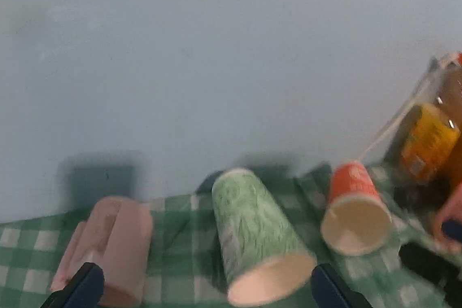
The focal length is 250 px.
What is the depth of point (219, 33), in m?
0.193
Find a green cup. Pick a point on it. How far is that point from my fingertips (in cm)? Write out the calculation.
Where the fingertips would meet: at (205, 255), depth ≈ 13.1 cm
Green cup: at (258, 238), depth ≈ 20.4 cm
Ahead = object depth − fingertip depth = 20.4 − 13.1 = 7.3 cm
Right of the fingertips ≈ 4.5 cm
Down from the fingertips ≈ 0.5 cm
Distance = √(ahead² + right² + down²) = √(7.3² + 4.5² + 0.5²) = 8.6 cm
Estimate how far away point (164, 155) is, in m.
0.283
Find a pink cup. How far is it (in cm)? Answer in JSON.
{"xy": [114, 250], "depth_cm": 19.7}
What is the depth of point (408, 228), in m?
0.290
